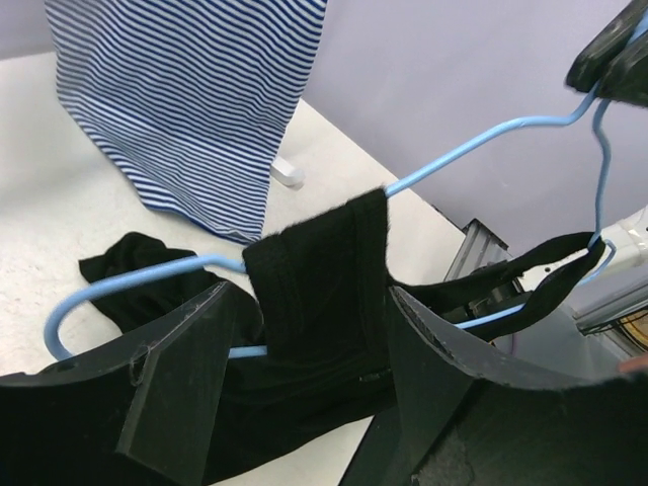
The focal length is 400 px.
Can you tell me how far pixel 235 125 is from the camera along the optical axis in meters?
0.593

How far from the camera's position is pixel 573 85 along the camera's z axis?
0.159 metres

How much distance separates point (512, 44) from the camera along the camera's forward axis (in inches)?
25.29

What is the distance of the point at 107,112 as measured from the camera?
0.562m

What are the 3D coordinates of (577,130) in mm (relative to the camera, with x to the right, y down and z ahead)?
(431, -198, 663)

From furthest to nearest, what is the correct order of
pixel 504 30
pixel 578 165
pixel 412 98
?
pixel 412 98 → pixel 578 165 → pixel 504 30

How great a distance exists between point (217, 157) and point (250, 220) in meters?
0.121

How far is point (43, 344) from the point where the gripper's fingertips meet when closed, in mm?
360

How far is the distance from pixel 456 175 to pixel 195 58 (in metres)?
0.539

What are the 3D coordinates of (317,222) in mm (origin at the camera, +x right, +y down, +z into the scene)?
(-2, -9, 144)

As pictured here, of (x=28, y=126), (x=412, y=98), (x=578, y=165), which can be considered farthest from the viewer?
(x=412, y=98)

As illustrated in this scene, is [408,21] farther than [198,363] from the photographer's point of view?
Yes

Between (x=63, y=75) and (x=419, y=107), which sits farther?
(x=419, y=107)

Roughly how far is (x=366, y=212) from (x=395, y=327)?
0.042 metres

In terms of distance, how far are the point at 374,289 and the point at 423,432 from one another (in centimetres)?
7.7

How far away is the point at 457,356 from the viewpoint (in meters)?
0.081

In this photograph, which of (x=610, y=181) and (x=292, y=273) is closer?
(x=292, y=273)

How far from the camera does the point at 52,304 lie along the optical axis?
404mm

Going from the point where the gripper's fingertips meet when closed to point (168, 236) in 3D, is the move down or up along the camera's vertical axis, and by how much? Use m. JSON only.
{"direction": "up", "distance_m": 0.031}

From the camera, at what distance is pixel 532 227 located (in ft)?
2.593

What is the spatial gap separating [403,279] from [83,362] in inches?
23.71

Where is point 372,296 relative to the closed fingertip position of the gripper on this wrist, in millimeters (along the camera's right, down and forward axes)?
(26, 3, 17)

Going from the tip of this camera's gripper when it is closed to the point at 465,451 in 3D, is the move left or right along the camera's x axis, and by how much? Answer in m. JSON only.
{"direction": "right", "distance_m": 0.029}

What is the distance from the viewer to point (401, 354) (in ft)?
0.387

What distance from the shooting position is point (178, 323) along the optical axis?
102mm

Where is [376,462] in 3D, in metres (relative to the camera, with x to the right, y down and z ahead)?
(0.063, 0.247, 0.455)

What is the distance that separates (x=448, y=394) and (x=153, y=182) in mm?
514
